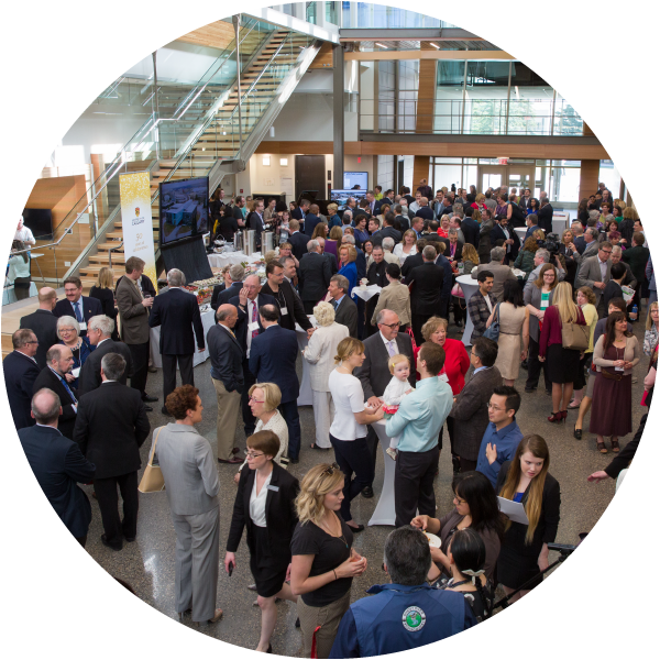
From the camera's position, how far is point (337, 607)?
3121 millimetres

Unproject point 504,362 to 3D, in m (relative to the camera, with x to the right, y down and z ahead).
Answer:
(1.81, 0.34, 6.86)

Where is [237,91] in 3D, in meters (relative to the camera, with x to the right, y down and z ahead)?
(-2.00, -5.12, 14.24)

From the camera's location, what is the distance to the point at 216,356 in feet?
18.6

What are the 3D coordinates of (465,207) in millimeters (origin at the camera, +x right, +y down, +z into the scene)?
(2824, -2549, 13758)

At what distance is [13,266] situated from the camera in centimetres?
896

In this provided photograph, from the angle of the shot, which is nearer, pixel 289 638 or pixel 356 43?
pixel 289 638

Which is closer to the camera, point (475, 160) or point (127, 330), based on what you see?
point (127, 330)

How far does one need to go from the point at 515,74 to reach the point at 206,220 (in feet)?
42.1

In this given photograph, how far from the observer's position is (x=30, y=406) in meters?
5.18

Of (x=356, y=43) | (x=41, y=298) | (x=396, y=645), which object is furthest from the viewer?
(x=356, y=43)

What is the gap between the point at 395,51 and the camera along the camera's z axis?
62.5 feet

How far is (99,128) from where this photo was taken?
489 inches

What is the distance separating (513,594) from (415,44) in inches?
744

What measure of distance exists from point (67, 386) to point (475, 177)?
767 inches

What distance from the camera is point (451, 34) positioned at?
56.4ft

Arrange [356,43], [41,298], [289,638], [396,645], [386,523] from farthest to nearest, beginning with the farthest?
[356,43]
[41,298]
[386,523]
[289,638]
[396,645]

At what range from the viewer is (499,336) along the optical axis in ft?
22.5

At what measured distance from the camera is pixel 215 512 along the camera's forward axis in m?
3.80

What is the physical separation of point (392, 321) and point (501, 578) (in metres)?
2.02

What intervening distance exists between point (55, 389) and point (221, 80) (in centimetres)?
1102

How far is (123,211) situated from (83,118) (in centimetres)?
397

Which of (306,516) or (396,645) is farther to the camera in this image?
(306,516)
